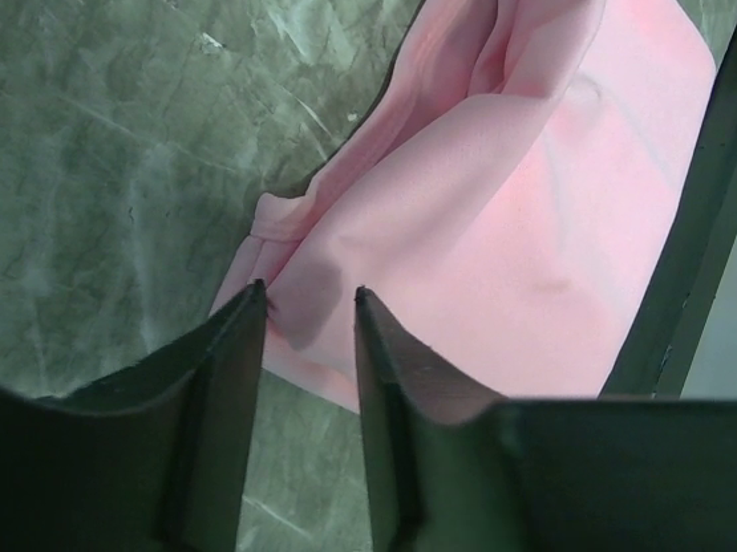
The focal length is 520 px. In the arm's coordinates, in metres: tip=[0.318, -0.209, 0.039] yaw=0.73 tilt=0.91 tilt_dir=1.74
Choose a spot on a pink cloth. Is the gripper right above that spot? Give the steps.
Pink cloth: at (527, 77)
Going straight down, the gripper lands at: (302, 295)
Gap right in the image: about 0.061 m
Gap up in the image: about 0.064 m
Image right, in the arm's axes = (cos(yaw), sin(yaw)) = (cos(0.73), sin(0.73)) = (0.745, 0.667)
Image up, in the arm's axes = (-sin(yaw), cos(yaw)) = (-0.667, 0.745)
Move = gap right * image right + gap up * image up = 0.061 * (0.745, 0.667) + 0.064 * (-0.667, 0.745) = (0.003, 0.088) m
New position = tip + move = (0.318, -0.209) + (0.003, 0.088) = (0.321, -0.121) m
Length of the move = sqrt(0.003^2 + 0.088^2) = 0.088 m
Lined up (within 0.02 m)? 0.088 >= 0.02, so no
